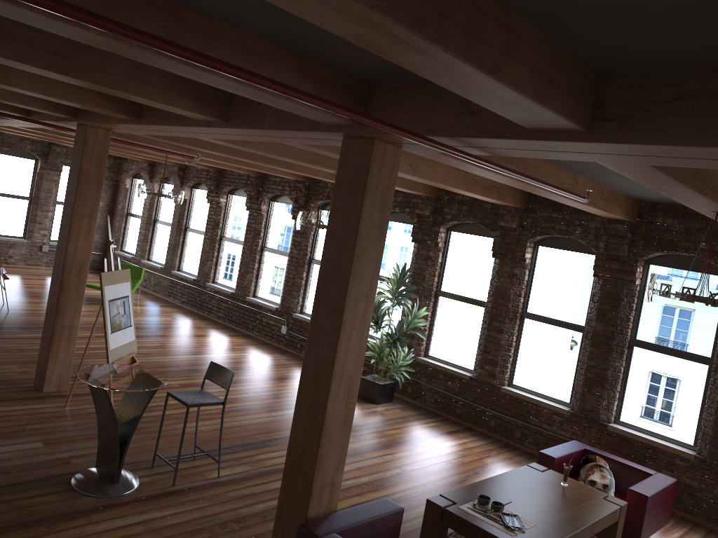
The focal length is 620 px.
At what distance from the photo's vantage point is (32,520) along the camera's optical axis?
449 cm

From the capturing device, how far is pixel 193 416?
23.5 ft

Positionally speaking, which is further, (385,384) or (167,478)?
(385,384)

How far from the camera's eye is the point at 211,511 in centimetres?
508

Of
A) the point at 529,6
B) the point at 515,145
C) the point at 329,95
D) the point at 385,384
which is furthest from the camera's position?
the point at 385,384

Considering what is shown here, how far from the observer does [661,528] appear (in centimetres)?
636

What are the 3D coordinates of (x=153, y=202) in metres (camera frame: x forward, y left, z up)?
(15.50, 5.14, 0.94)

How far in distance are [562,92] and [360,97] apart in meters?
1.49

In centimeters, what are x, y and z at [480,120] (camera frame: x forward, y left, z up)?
(329, -64, 64)

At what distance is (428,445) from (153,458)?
11.1 ft

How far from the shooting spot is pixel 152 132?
6.40 meters

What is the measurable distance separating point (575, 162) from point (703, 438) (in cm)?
368

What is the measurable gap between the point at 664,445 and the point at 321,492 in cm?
474

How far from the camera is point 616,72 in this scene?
9.08 ft

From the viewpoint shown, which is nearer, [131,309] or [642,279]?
[131,309]

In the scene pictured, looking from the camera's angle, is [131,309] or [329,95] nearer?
[329,95]

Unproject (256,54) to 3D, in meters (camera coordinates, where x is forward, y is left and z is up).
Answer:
(3.23, 0.53, 0.97)

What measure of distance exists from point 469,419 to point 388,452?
203cm

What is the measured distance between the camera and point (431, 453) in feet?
24.1

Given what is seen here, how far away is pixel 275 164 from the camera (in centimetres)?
896

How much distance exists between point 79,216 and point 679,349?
7.05 metres

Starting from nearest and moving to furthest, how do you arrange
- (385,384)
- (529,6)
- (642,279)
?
1. (529,6)
2. (642,279)
3. (385,384)

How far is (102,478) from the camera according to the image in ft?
16.8
